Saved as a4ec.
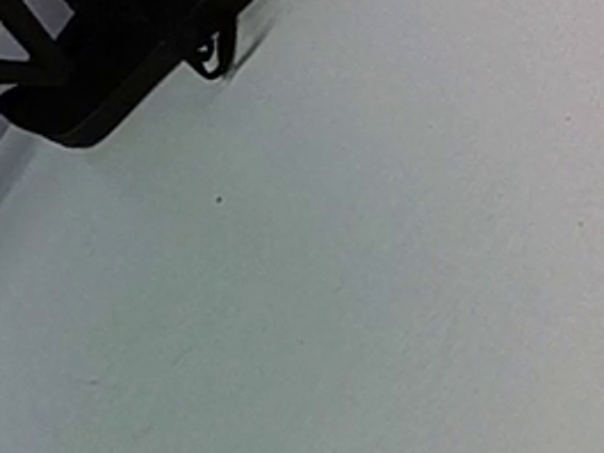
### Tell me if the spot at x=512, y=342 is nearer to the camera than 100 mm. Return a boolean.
false

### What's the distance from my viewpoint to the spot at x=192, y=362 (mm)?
361 mm

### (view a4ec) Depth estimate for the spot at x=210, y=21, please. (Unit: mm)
488 mm

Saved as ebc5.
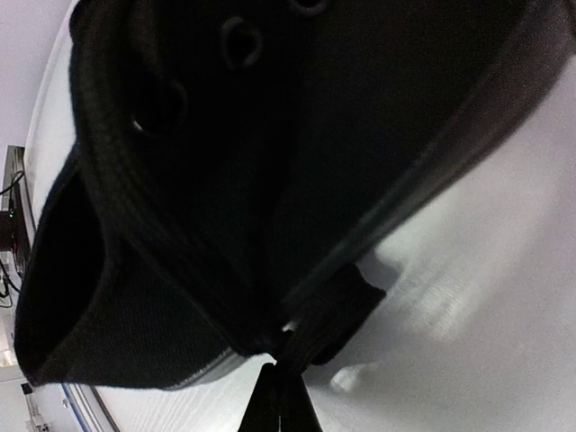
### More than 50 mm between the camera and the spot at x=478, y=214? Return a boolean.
true

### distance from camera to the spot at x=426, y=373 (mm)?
72 mm

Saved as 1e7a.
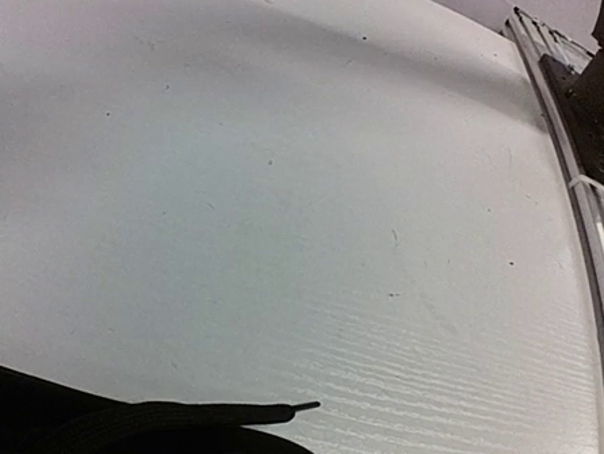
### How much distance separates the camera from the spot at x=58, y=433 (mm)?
93 mm

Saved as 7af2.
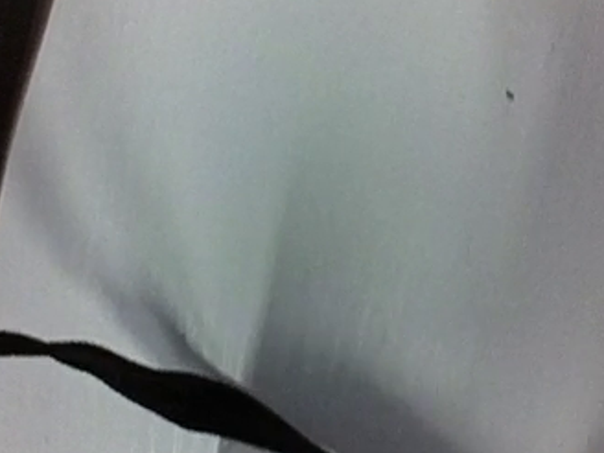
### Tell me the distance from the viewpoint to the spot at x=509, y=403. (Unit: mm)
93 mm

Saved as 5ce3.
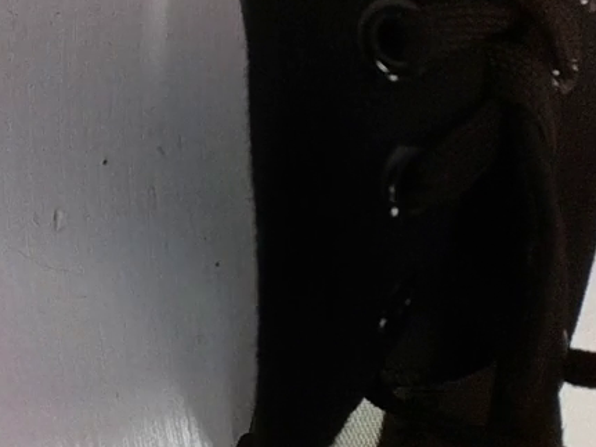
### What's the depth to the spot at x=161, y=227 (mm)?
108 mm

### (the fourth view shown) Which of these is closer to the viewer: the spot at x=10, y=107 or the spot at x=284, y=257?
the spot at x=284, y=257

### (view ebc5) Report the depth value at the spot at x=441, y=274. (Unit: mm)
72 mm

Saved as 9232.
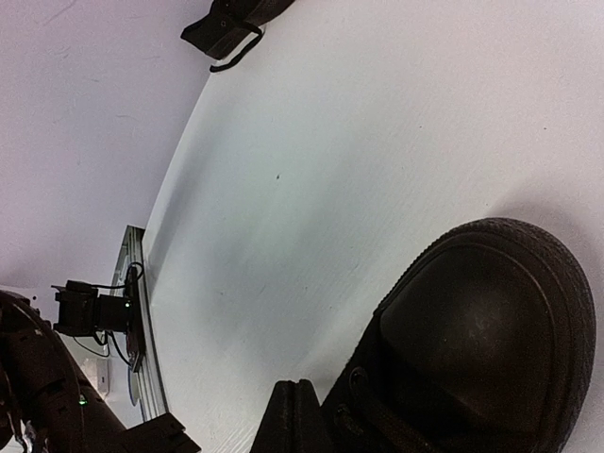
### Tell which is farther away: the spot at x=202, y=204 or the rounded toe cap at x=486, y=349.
the spot at x=202, y=204

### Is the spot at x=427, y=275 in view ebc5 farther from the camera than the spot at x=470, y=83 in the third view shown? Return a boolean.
false

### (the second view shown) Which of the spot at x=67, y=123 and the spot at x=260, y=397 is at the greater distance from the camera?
the spot at x=67, y=123

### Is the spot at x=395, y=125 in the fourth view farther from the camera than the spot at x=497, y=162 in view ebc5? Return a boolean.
true

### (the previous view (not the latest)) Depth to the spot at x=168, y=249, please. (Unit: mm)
109 mm

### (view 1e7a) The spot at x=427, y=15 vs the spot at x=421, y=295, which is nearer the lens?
the spot at x=421, y=295

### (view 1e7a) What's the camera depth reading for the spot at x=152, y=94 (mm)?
244 mm

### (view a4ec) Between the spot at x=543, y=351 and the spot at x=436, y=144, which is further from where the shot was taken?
the spot at x=436, y=144

